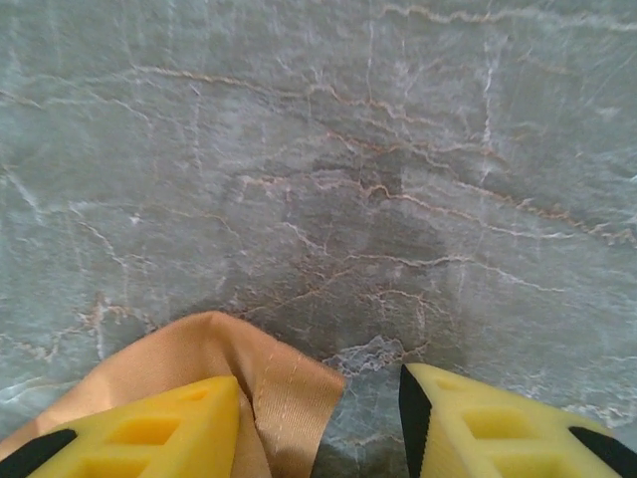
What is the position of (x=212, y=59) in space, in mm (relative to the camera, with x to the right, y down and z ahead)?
(-24, -43, 93)

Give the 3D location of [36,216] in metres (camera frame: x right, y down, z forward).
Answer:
(-0.071, -0.006, 0.100)

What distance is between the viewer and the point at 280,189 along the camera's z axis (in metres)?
0.095

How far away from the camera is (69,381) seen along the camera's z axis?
0.341ft

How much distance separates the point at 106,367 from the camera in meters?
0.092

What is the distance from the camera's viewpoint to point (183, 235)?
98 mm

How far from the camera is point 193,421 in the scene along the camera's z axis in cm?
6.4

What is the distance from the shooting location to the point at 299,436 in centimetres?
8.9

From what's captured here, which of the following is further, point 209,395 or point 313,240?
point 313,240

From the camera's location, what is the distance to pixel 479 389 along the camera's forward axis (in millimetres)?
74

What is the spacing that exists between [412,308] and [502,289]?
2.2 cm

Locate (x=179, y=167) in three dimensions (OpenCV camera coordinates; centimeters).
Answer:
(-3.3, -1.8, 9.6)

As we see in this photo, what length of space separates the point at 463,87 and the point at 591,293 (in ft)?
0.189

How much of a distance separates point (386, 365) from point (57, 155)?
98 mm

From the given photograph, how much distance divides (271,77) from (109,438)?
80mm

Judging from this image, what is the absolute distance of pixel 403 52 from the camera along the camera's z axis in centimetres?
9.0

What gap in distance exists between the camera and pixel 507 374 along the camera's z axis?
0.315ft

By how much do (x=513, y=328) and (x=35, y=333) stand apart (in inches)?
4.85

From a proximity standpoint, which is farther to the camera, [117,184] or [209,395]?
[117,184]

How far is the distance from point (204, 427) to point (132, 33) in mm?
90
